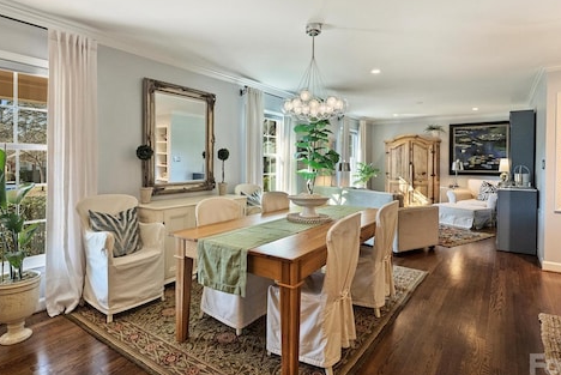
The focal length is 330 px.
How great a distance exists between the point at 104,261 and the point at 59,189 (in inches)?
29.8

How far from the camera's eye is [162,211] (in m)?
3.24

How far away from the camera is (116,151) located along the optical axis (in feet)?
10.8

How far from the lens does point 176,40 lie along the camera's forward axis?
3105 mm

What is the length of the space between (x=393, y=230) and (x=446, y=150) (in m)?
6.27

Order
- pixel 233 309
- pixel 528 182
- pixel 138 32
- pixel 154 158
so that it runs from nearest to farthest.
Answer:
pixel 233 309
pixel 138 32
pixel 154 158
pixel 528 182

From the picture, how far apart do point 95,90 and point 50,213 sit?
1153 millimetres

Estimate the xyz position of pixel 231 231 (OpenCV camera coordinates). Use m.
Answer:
(-0.35, 0.31, 2.38)

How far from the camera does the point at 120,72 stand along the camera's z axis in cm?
324

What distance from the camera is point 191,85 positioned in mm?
3969

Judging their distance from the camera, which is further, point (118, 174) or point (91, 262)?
point (118, 174)

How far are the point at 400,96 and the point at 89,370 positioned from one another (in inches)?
225

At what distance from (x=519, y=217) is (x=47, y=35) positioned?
19.6 ft

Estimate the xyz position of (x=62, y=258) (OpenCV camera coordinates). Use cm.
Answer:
(-187, 60, 279)

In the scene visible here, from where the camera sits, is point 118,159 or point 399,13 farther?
point 118,159

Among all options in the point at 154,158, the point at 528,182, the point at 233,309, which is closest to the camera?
the point at 233,309

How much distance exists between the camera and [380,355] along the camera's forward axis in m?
2.29

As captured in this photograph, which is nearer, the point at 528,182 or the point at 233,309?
the point at 233,309

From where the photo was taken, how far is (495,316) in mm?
2831

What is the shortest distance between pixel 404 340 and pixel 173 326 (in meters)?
1.72

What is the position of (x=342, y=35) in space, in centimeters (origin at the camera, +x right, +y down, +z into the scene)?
(56, -140, 296)

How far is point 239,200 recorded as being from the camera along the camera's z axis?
4071 mm

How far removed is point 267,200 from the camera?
334cm
